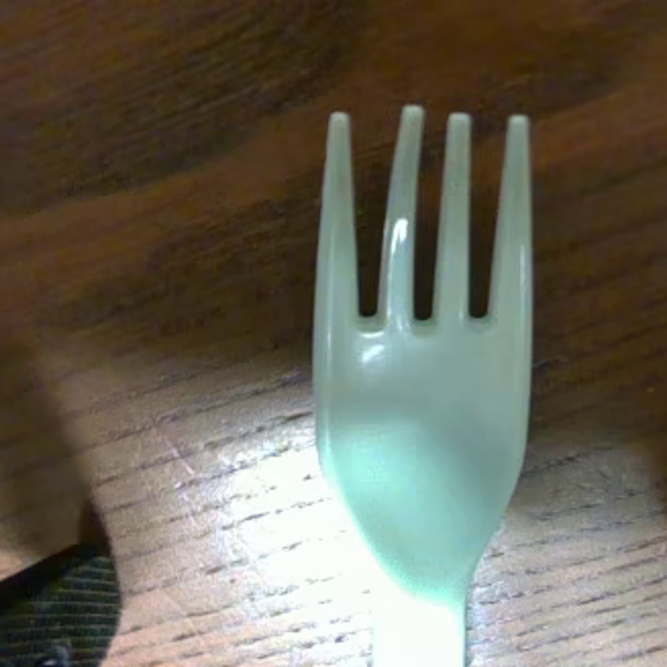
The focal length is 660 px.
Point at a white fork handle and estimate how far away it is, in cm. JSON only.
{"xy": [419, 643], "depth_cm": 9.9}
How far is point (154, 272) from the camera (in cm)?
7.9
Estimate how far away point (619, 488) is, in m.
0.09
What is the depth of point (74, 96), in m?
0.07
